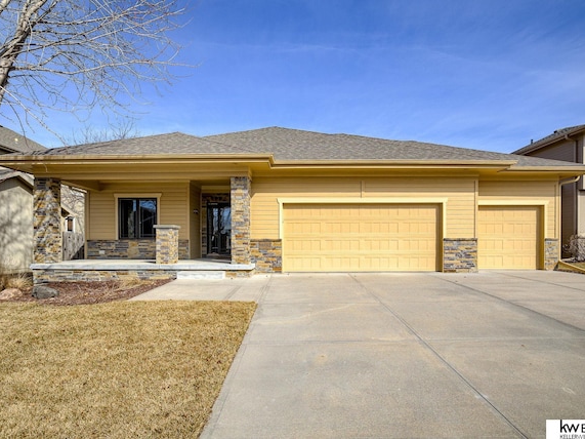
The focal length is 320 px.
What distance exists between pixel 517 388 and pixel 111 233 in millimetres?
12072

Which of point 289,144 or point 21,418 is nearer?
point 21,418

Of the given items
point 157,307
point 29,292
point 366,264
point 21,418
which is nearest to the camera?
point 21,418

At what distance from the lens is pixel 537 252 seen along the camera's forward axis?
1064 cm

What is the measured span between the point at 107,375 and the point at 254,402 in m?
1.58

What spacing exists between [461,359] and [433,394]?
961mm

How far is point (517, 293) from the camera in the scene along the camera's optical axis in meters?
6.90

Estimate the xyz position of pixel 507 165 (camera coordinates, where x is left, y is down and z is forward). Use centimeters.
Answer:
(-631, -158, 930)

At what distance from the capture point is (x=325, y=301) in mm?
6341

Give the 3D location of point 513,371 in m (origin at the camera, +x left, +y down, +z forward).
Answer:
(-2.31, 1.59, 3.31)

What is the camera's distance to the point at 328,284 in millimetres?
8025

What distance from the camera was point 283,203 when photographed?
9.94 m

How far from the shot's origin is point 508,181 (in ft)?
34.7

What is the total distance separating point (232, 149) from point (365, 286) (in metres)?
5.28

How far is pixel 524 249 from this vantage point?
10663 millimetres

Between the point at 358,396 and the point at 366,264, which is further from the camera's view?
the point at 366,264

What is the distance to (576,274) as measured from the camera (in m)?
9.59

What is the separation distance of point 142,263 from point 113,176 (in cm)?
271

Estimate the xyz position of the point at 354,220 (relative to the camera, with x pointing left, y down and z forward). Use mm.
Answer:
(-1971, 14, 10004)

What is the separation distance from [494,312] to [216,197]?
9.79m

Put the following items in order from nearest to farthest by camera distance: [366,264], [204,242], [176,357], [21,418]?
[21,418] → [176,357] → [366,264] → [204,242]

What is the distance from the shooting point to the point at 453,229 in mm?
10025

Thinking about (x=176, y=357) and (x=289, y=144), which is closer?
(x=176, y=357)
